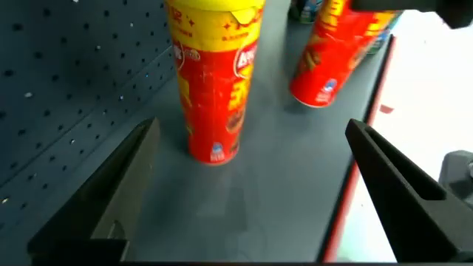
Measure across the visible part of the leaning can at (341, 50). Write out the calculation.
True span ~ 6.5 cm
Edge pixels: (313, 30), (358, 63)
Apparent span = sqrt((358 - 313)**2 + (63 - 30)**2) = 56 px
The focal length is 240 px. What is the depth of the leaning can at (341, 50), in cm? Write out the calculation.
Distance = focal length * true span / apparent span = 240 * 6.5 / 56 = 27.9 cm
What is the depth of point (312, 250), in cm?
24.6
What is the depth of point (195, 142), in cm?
26.6
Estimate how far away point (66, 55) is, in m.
0.219
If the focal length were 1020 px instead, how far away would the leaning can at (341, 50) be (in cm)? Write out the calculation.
Distance = focal length * true span / apparent span = 1020 * 6.5 / 56 = 118.4 cm
